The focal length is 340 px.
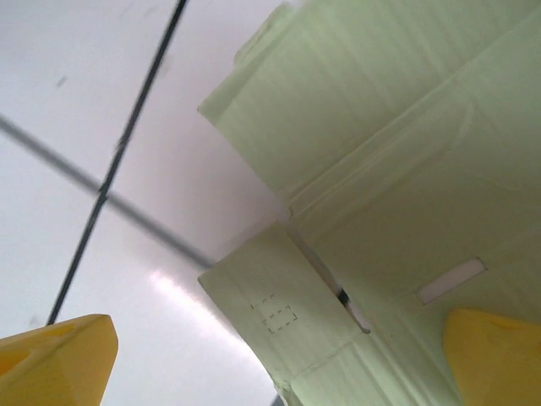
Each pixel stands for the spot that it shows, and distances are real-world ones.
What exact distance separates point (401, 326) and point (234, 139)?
0.081m

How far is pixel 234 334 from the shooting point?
0.118 meters

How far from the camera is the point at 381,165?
10.1cm

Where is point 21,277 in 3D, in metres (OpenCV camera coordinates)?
(-0.115, 0.033, 0.153)

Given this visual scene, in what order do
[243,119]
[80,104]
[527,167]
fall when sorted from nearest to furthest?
[527,167] < [243,119] < [80,104]

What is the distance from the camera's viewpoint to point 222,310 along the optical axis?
11.9 cm

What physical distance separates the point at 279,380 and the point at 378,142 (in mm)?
85

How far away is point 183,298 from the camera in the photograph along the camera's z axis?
12.5 centimetres

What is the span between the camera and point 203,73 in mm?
119

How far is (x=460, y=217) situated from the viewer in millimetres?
94

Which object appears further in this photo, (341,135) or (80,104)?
(80,104)

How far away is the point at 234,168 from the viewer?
11.6 cm

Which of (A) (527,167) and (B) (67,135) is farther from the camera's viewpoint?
(B) (67,135)

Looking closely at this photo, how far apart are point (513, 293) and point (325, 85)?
3.17 inches

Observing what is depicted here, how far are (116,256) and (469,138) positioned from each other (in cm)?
13.1

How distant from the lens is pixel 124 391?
0.444 ft

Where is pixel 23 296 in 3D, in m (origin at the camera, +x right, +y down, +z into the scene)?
(-0.114, 0.042, 0.153)

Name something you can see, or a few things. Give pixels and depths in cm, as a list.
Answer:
- small dashed rectangle (276,313): 11.2 cm
- paper box (396,127): 9.9 cm
